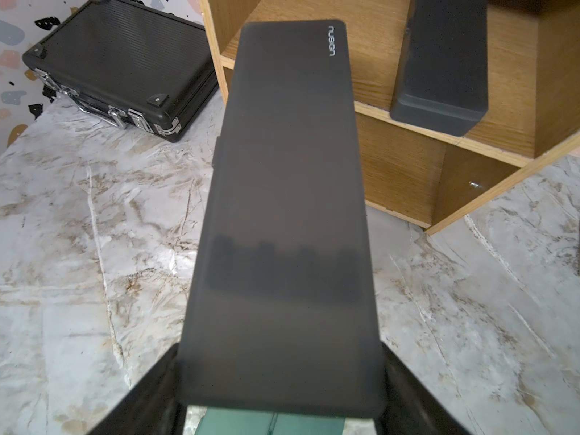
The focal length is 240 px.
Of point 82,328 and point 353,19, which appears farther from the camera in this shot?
point 82,328

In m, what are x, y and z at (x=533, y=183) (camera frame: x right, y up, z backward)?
(0.392, 0.050, -0.411)

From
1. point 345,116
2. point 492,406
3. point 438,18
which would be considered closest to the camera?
point 345,116

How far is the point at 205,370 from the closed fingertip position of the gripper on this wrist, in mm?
32

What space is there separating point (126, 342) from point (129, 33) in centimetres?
47.8

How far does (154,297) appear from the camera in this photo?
0.322 m

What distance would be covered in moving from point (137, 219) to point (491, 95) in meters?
0.456

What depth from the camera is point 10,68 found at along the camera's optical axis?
418 millimetres

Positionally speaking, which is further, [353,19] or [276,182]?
[353,19]

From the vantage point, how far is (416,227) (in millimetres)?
374

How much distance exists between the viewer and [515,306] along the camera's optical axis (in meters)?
0.337

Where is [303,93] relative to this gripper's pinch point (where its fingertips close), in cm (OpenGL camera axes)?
(1.0, 11.1, -3.3)

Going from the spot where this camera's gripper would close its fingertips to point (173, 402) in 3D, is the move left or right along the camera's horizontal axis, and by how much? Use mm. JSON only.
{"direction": "left", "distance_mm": 36}

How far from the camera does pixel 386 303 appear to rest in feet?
1.088

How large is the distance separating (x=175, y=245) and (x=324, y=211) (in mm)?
314

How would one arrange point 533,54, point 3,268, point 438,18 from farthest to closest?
point 3,268, point 533,54, point 438,18

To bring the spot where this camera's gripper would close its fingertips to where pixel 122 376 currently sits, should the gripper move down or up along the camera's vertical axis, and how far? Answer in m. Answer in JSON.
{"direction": "down", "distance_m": 0.129}

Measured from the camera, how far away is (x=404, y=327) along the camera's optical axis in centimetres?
32.2

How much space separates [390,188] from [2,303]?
55.8cm

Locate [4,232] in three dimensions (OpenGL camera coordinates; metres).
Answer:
(-0.427, -0.022, -0.346)

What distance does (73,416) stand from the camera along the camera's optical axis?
27.0cm

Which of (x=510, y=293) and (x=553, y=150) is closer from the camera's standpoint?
(x=553, y=150)

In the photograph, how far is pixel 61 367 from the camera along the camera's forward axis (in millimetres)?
288

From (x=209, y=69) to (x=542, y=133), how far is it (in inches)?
17.01

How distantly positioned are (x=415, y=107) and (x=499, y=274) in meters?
0.286

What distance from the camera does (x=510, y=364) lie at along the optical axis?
31.2cm

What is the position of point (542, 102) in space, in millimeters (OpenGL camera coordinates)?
(230, 98, -233)
